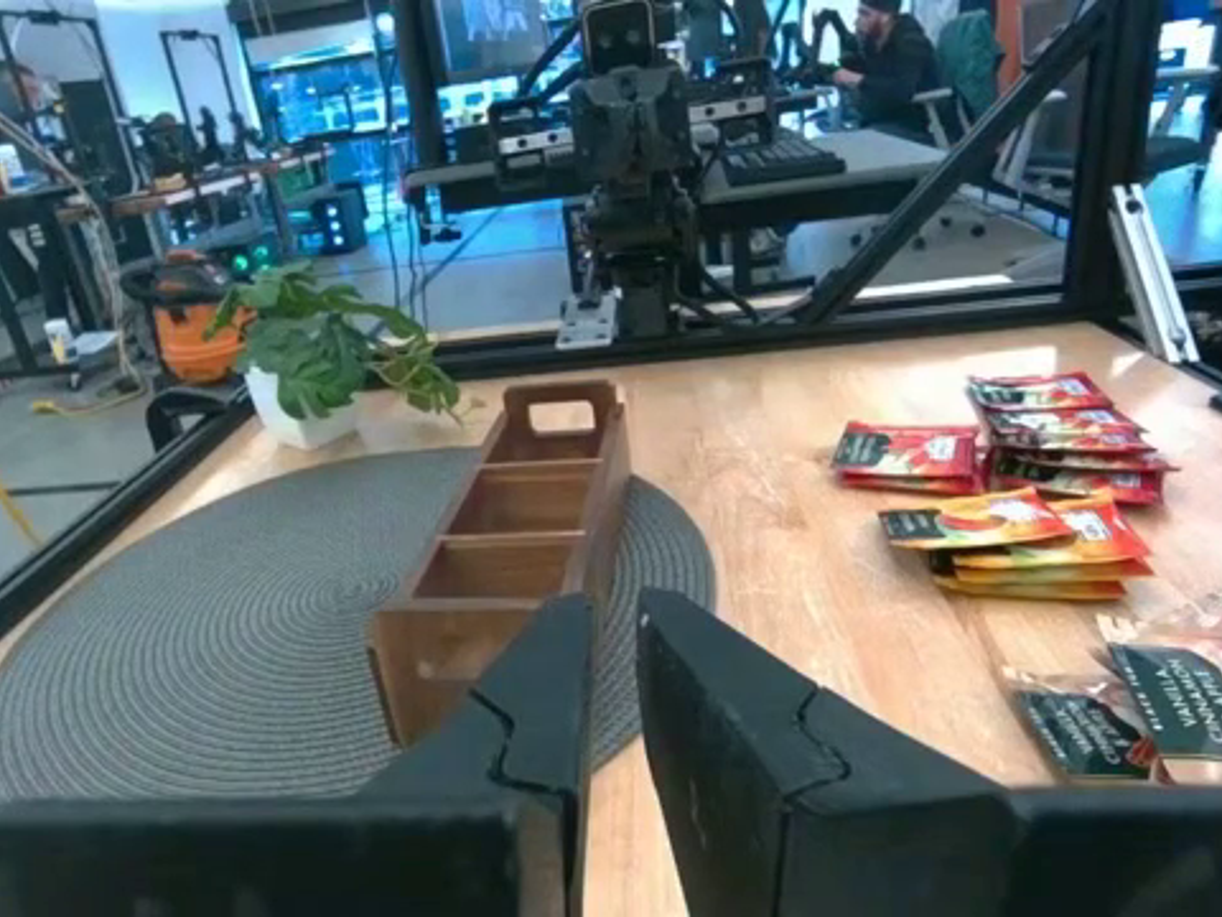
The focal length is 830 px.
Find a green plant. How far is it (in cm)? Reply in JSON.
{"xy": [319, 345], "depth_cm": 58.9}
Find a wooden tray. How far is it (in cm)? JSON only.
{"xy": [500, 551], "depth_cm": 37.8}
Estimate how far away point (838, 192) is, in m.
1.143
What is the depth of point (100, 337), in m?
4.522
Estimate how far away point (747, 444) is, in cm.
55.4
